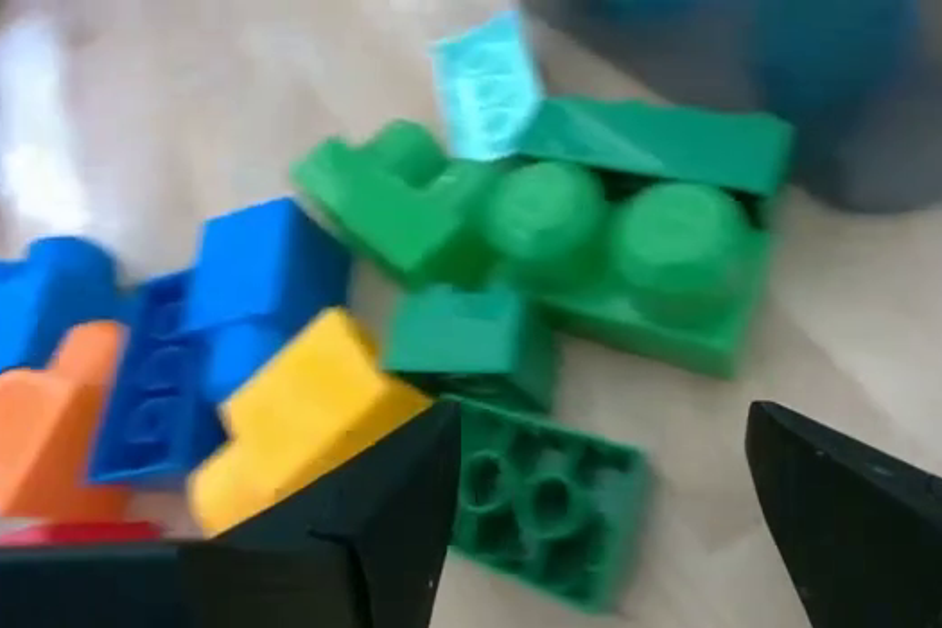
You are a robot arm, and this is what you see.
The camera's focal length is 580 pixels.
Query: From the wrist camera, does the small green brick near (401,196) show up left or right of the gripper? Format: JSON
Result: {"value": "left"}
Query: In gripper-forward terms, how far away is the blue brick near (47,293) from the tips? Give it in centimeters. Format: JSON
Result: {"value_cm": 8.9}
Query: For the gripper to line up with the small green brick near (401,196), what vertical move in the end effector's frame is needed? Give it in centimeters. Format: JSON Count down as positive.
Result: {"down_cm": -3.4}
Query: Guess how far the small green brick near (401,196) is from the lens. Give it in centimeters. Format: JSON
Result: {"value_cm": 15.2}
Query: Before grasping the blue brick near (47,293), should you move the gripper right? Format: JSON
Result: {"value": false}
